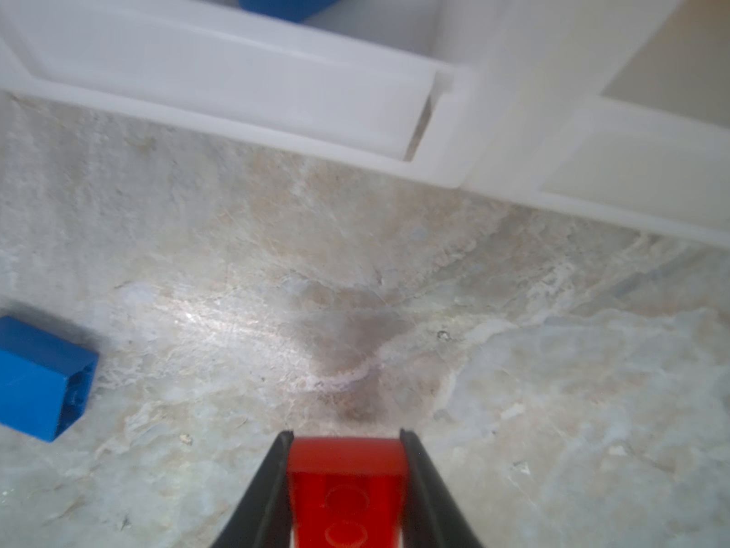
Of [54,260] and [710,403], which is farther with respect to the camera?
[710,403]

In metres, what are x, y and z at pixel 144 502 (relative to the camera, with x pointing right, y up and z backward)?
(-0.106, -0.103, -0.142)

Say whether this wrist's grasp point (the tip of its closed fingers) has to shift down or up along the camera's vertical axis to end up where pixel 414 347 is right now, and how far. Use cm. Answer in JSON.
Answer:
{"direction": "up", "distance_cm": 2.2}

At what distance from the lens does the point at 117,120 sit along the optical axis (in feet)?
0.331

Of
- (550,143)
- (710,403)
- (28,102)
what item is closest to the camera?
(550,143)

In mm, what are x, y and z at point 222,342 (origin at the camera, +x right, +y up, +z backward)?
(-59, -26, -123)

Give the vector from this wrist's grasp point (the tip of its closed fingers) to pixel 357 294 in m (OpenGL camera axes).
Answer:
(0.003, 0.043, -0.027)

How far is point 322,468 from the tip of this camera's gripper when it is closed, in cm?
1.8

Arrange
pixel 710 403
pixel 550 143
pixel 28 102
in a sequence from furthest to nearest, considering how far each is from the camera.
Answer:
pixel 710 403 → pixel 28 102 → pixel 550 143

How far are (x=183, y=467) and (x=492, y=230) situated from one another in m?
0.166

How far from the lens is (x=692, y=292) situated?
0.416ft

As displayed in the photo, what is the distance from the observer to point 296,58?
0.202 ft

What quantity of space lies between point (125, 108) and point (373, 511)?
11.3cm

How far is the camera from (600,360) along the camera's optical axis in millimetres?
133

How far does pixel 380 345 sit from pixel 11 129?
0.151 meters

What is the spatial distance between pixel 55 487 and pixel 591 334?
0.250m

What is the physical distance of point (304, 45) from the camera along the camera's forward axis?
0.197 feet

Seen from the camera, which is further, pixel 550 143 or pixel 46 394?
pixel 46 394

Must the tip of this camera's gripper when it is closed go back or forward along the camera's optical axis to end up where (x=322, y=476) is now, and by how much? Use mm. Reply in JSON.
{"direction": "back", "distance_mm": 18}

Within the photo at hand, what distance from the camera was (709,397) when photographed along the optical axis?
0.458 feet

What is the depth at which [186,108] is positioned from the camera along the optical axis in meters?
0.070

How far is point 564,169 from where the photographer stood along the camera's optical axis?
0.073 metres

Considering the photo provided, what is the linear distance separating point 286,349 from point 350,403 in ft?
0.117

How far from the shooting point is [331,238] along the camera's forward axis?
11.5 cm

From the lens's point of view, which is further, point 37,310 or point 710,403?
point 710,403

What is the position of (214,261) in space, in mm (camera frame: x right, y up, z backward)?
(-58, 4, -115)

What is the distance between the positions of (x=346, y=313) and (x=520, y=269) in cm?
6.9
